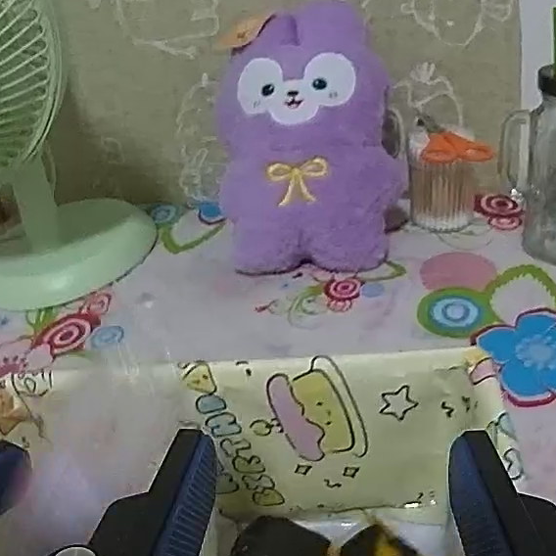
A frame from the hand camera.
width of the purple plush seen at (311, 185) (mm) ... 125
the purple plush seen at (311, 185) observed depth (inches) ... 16.8
